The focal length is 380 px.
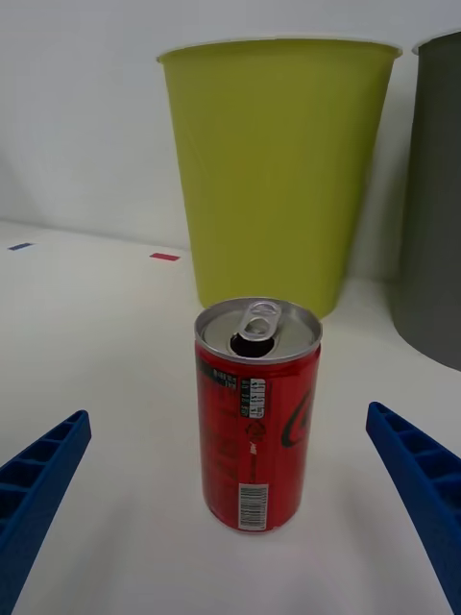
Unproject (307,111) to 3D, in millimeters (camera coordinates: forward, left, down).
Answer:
(267, -58, -141)

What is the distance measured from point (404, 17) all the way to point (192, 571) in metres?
0.463

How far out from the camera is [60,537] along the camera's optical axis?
0.598 ft

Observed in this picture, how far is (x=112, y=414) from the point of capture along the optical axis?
0.259 metres

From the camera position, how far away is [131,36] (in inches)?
18.01

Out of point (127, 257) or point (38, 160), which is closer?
point (127, 257)

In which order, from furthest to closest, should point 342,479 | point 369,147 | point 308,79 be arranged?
point 369,147, point 308,79, point 342,479

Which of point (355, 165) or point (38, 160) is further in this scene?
point (38, 160)

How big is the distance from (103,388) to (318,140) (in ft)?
0.808

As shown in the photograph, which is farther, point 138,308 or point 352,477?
point 138,308

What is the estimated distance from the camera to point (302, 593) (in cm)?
16.0

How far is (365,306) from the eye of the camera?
0.403 metres

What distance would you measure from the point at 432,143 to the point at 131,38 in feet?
1.293

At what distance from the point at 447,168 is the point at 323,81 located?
10.3 centimetres

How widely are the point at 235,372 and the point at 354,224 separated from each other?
10.93 inches

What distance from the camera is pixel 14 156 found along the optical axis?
0.636 meters

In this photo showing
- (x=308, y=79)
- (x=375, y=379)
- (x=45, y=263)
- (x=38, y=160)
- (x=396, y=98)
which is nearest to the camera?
(x=308, y=79)

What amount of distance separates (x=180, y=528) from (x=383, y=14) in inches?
17.84

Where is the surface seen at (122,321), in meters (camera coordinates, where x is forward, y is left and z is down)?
(0.379, 0.104, 0.011)

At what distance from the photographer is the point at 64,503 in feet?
0.653

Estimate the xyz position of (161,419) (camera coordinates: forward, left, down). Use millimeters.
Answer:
(255, 44, 74)

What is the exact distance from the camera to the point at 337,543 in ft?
0.585

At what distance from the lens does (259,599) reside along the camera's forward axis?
15.8 centimetres
